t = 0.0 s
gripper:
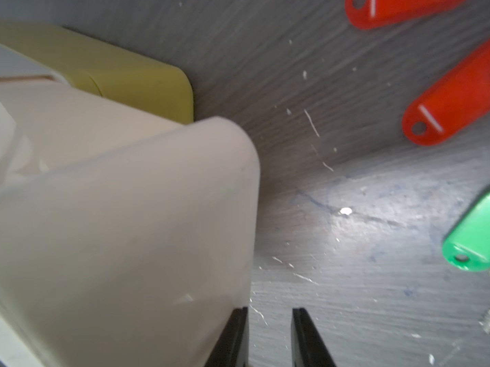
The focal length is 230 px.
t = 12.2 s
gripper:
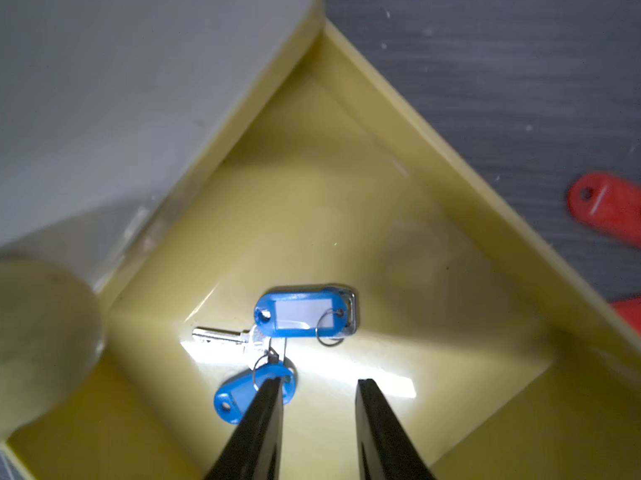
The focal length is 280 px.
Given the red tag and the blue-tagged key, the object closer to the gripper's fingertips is the blue-tagged key.
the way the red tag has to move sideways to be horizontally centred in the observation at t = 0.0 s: left.
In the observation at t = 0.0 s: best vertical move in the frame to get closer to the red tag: up
